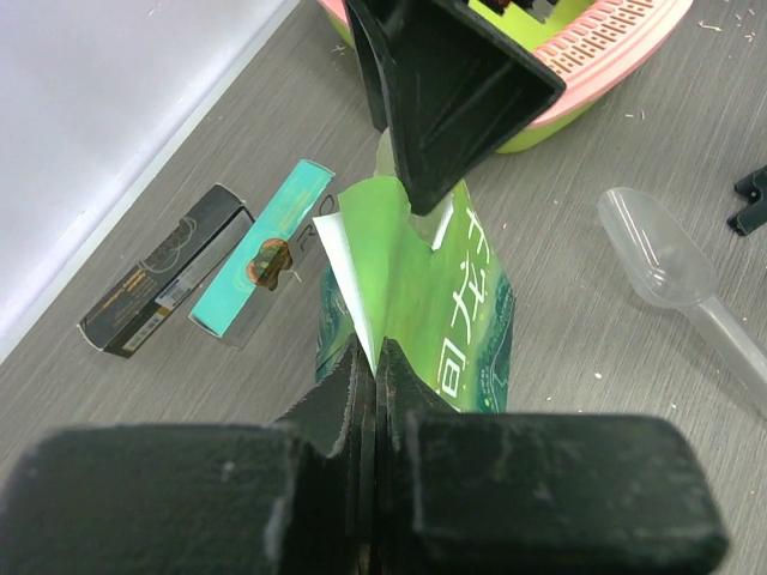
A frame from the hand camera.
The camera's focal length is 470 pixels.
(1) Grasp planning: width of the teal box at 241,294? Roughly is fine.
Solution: 6 cm
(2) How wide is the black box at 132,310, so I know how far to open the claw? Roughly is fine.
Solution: 5 cm
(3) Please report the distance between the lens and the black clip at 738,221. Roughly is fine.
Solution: 43 cm
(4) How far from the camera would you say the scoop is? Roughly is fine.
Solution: 41 cm
